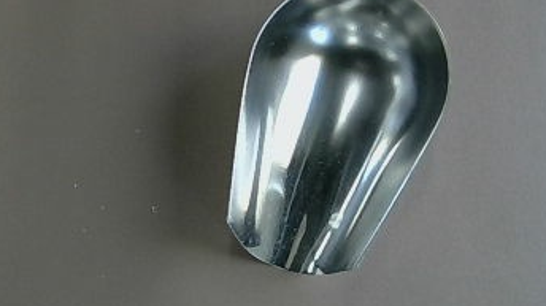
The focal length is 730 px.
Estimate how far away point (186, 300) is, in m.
0.381
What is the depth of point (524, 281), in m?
0.378
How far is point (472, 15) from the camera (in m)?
0.394
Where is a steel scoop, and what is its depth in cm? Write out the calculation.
Pixel: (340, 148)
Edge pixels: (265, 23), (446, 51)
Size in the image = √((446 − 265)² + (51 − 23)²) = 183 px
True size ≈ 8.7 cm
Distance = focal length × true size ÷ size in the image = 730 × 8.7 ÷ 183 = 34.7 cm
